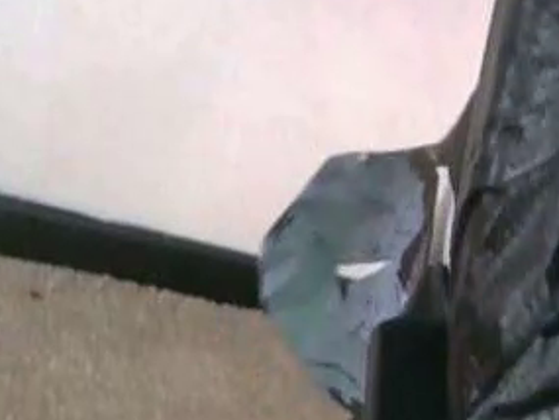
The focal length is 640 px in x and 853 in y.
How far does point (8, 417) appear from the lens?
531mm

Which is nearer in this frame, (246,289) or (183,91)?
(183,91)

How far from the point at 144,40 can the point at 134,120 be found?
0.186ft

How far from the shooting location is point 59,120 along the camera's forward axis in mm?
554

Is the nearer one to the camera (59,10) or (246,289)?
(59,10)

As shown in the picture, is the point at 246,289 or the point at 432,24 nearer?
the point at 432,24

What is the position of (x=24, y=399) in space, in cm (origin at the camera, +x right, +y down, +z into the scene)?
(-20.2, 11.6, 54.4)

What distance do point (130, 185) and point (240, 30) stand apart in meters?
0.149

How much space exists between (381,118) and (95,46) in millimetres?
232

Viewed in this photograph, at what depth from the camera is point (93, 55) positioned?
0.529 meters

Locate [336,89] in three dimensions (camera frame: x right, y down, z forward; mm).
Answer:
(50, -76, 548)

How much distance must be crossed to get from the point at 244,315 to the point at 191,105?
0.185 m

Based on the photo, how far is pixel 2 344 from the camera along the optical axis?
56.5cm

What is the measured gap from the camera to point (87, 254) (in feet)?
2.031

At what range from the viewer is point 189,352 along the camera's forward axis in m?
0.618

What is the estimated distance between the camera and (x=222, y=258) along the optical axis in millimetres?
633

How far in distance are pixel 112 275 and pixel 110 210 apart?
5.7 centimetres

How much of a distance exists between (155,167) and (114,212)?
0.054 metres

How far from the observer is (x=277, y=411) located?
0.610 metres

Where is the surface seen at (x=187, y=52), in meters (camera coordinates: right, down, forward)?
(-0.069, -0.091, 0.529)

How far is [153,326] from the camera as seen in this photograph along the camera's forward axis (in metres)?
0.622
